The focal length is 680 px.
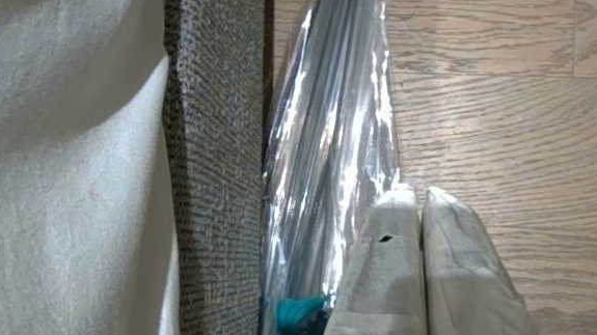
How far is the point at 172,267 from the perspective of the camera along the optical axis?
25.6cm

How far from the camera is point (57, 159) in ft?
0.606

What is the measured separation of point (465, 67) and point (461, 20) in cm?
4.2

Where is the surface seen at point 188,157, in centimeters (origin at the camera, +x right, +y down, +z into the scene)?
(-4.7, -0.4, 29.9)

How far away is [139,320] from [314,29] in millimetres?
418

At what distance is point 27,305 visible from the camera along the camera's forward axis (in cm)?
15.3

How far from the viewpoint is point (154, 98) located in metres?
0.250

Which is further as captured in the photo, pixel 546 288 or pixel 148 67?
pixel 546 288

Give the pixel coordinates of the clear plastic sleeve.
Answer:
(331, 131)

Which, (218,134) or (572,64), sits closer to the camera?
(218,134)

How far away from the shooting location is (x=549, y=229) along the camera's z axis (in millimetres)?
569

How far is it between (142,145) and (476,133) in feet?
1.348

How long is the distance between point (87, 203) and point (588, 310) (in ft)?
1.617

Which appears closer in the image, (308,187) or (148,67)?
(148,67)

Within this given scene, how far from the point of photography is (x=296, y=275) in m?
0.512

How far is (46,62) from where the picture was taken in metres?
0.177

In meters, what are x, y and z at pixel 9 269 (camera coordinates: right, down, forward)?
(-0.063, 0.023, 0.151)

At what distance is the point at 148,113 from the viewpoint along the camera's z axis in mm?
243
